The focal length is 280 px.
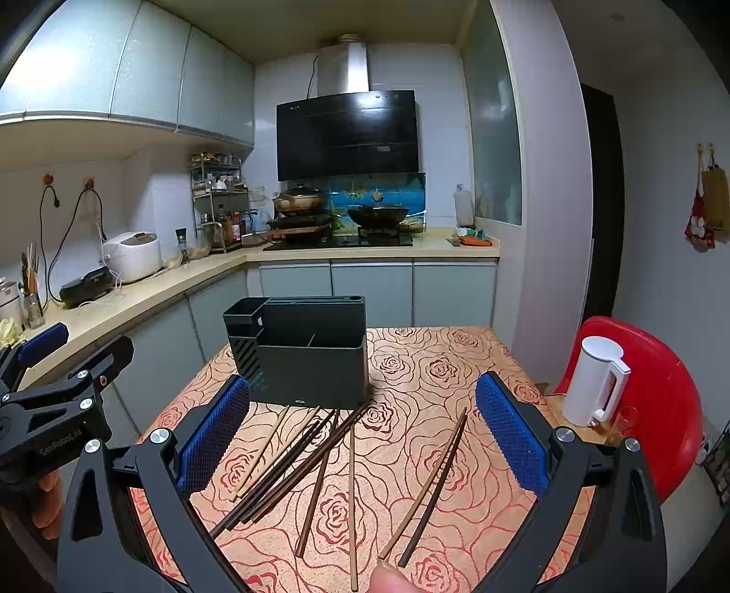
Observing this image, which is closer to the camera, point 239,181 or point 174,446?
point 174,446

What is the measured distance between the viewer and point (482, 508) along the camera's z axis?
0.227 meters

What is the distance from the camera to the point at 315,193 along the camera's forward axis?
4.596 feet

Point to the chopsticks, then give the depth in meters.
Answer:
[312, 459], 0.313 meters

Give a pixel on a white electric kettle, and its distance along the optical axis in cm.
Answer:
[593, 383], 51.4 cm

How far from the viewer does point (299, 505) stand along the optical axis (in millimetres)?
252

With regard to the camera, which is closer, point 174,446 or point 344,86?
point 174,446

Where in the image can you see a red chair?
(657, 402)

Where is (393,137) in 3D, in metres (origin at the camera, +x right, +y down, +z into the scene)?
(0.178, -0.926, 1.416)

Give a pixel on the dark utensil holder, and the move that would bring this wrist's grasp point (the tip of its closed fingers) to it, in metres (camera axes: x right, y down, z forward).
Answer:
(315, 360), offset (-0.069, 0.051, 0.262)

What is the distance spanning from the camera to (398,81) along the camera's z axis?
1.377 metres

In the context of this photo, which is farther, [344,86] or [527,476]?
[344,86]

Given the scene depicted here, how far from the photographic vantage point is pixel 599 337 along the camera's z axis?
1.901ft

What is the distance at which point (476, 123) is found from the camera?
1285 millimetres

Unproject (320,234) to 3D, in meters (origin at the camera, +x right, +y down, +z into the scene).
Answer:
(-0.225, -0.341, 1.456)

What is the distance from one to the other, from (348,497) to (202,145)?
173.7 cm

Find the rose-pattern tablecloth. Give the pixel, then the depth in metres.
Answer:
[434,365], 0.527 metres

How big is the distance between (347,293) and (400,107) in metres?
1.125

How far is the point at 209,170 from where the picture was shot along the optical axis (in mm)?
1316

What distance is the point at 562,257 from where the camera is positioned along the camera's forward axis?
0.833 metres

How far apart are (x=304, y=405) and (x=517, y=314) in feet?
2.804

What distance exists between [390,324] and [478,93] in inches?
52.81
